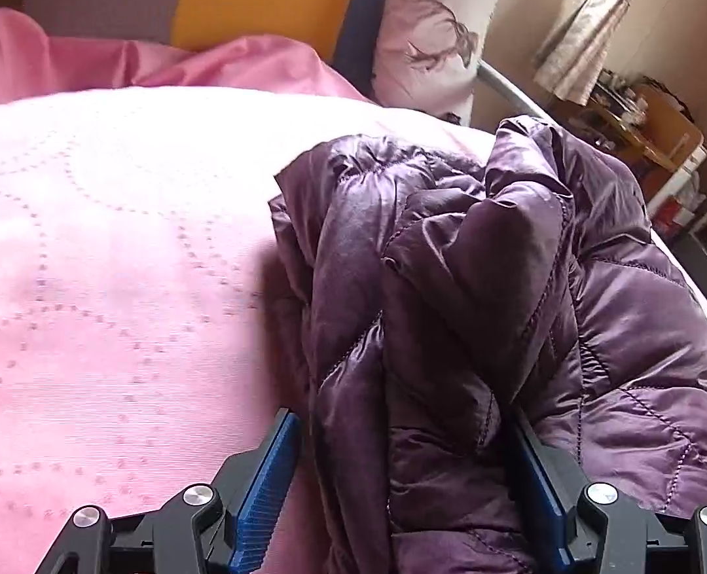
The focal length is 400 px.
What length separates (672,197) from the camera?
178.0cm

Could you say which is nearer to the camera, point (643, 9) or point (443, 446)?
point (443, 446)

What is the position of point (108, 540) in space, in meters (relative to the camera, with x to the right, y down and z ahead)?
(-0.051, 0.048, 0.057)

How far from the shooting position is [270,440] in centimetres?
9.9

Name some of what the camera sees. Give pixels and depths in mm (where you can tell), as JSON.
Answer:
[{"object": "purple puffer jacket", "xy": [499, 338], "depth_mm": 93}, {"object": "pink bedspread", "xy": [40, 287]}]

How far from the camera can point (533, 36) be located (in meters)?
1.275

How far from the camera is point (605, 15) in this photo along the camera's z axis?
3.423 ft

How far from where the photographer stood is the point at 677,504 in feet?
0.230

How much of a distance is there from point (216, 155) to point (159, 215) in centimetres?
7.1

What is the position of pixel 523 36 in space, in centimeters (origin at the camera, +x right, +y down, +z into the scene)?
(63.0, -100.6, 126.8)

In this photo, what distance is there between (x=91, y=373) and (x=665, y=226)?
2626 millimetres

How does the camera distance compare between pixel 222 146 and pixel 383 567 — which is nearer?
pixel 383 567

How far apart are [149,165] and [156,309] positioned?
0.115m

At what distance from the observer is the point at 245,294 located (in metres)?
0.195

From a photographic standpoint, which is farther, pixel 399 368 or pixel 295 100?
pixel 295 100

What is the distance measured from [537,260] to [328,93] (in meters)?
0.732

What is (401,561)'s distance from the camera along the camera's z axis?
3.27 inches

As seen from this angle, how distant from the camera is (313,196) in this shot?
0.160m
